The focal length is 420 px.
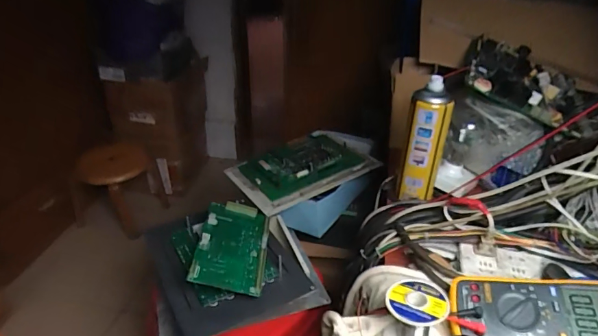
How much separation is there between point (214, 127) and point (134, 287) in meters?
0.844

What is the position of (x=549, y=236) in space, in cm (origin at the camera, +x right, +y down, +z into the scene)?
(35.3, 9.7, 58.6)

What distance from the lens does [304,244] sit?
95.2 cm

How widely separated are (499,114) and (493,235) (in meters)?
0.239

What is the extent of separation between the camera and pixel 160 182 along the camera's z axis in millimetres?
1701

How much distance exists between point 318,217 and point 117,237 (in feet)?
3.210

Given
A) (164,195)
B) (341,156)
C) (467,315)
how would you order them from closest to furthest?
1. (467,315)
2. (341,156)
3. (164,195)

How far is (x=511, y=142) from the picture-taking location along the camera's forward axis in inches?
28.18

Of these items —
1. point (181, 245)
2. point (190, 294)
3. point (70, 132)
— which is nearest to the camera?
point (190, 294)

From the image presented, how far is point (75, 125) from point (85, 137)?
0.220ft

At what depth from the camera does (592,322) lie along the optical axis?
0.439 metres

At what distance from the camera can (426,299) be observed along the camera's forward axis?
0.444 meters

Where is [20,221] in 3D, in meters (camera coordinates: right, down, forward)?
(-0.897, 0.173, 1.339)

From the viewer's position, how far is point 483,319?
0.458 metres

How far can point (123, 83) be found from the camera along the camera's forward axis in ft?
4.790

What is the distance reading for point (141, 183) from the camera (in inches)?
61.72

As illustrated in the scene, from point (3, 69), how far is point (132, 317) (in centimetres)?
87.1

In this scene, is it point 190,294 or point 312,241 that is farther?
point 312,241

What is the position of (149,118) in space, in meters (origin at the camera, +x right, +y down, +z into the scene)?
(-0.554, -0.185, 1.547)

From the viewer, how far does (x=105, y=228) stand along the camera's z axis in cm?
153.6

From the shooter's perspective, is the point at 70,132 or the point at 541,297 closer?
the point at 541,297

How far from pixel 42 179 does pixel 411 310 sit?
136.8 centimetres

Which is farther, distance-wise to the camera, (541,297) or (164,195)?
(164,195)
